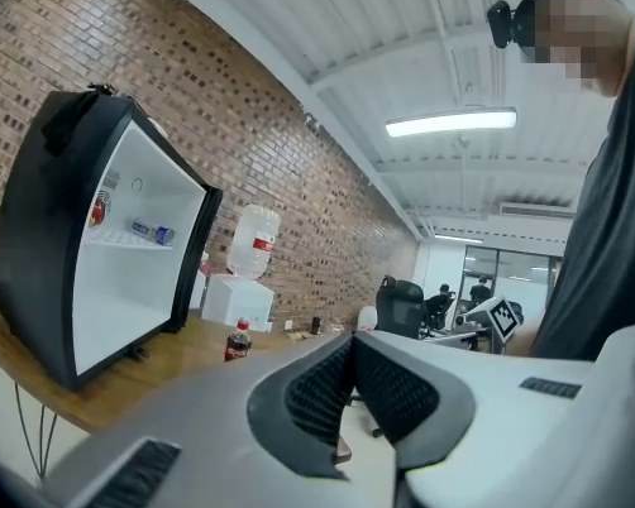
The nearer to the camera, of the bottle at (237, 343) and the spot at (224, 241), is the bottle at (237, 343).
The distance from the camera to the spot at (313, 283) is 2.16 metres.
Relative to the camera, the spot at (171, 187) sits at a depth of 0.54 metres.
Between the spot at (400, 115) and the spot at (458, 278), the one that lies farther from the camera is the spot at (458, 278).
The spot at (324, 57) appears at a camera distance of 1.30 metres.
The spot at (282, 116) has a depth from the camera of 1.46 metres.
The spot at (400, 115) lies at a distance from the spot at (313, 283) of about 2.20 metres.
